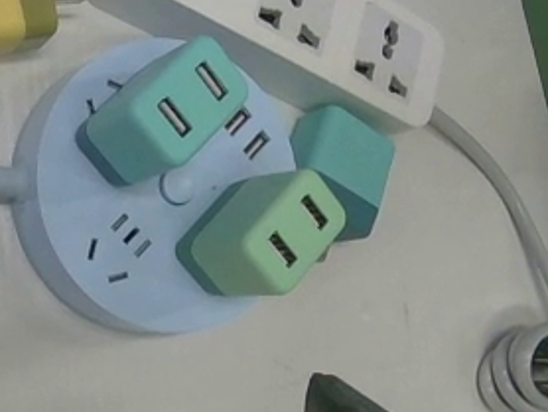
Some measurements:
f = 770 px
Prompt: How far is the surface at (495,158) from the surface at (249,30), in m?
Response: Approx. 0.176 m

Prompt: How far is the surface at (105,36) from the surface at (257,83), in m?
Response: Approx. 0.068 m

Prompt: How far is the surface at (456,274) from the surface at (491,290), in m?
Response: Approx. 0.027 m

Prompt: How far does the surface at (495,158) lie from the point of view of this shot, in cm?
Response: Approx. 42.4 cm

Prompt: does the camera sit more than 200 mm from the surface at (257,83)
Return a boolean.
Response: True

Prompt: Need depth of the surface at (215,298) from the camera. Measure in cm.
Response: Approx. 28.3 cm

